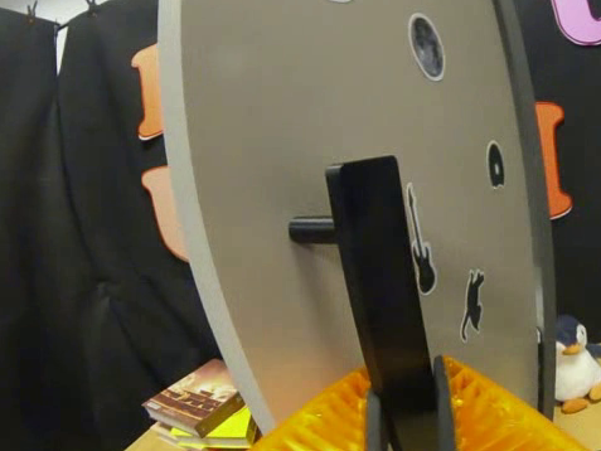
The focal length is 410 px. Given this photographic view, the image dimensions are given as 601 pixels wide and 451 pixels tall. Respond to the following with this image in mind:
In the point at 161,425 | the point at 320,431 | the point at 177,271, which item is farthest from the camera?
the point at 177,271

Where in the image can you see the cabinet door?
[303,101]

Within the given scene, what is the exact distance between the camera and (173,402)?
70.7cm

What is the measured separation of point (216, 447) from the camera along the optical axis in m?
0.636

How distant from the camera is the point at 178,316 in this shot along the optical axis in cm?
104.0

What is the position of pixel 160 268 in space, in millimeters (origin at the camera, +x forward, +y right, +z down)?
(1020, -365, 129)

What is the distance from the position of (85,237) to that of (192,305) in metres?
0.373

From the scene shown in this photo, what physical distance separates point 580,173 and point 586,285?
10.67 inches

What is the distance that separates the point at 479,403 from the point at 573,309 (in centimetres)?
80.1

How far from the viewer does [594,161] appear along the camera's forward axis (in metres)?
0.632

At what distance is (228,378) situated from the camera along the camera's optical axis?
2.590 ft

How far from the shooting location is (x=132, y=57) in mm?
923

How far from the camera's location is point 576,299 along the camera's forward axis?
69.9 centimetres

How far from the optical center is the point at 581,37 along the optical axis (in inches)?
22.84

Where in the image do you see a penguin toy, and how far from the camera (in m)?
(577,365), 0.487 m

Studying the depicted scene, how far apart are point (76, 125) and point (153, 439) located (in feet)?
2.932

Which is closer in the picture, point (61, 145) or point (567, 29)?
point (567, 29)

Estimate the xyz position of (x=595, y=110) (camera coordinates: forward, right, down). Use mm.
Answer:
(608, 549, -251)

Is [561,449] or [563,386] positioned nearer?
[561,449]
